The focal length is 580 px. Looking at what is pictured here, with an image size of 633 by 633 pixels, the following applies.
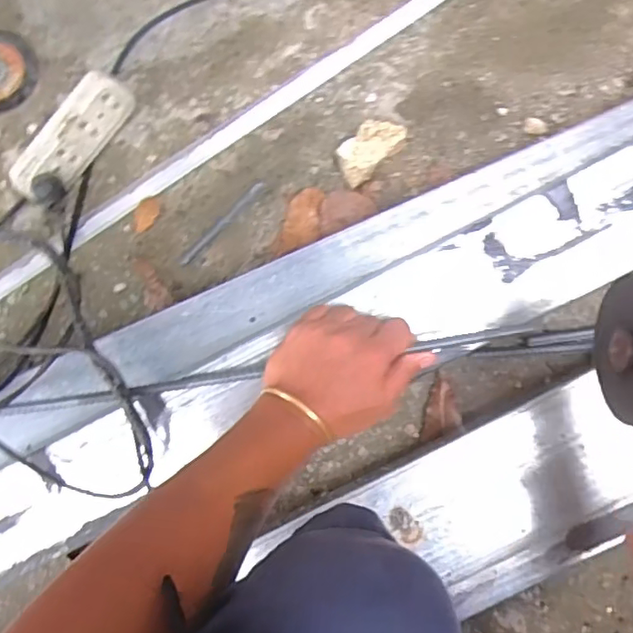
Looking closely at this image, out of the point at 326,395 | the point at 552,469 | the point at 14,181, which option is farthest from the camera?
the point at 14,181

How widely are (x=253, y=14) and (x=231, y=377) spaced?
43.7 centimetres

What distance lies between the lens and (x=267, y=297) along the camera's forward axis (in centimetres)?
57.9

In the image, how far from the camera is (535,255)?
573 mm

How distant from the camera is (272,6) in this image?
681 mm

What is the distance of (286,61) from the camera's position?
680 mm

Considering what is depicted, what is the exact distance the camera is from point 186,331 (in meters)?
0.58

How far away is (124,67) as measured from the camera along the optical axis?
2.155 ft

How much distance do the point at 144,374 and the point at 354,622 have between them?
1.218 feet

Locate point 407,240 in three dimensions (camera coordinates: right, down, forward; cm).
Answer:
(9.1, -7.6, 58.3)

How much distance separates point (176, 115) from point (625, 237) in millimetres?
489

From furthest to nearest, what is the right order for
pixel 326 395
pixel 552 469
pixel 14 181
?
1. pixel 14 181
2. pixel 552 469
3. pixel 326 395

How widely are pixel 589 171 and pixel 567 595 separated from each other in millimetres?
416

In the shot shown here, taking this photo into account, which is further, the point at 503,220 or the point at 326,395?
the point at 503,220

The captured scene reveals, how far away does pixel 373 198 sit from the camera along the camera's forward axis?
626 mm

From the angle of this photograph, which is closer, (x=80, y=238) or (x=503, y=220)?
(x=503, y=220)

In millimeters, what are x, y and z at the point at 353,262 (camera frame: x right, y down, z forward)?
(37, -55, 584)

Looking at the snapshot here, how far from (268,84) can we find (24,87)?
28.4 centimetres

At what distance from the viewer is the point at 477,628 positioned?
59.0cm

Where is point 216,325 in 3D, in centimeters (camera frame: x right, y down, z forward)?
(-9.9, 0.9, 57.8)

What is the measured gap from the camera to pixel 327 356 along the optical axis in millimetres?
451

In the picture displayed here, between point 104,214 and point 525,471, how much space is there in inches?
20.47

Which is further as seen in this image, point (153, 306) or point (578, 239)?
point (153, 306)
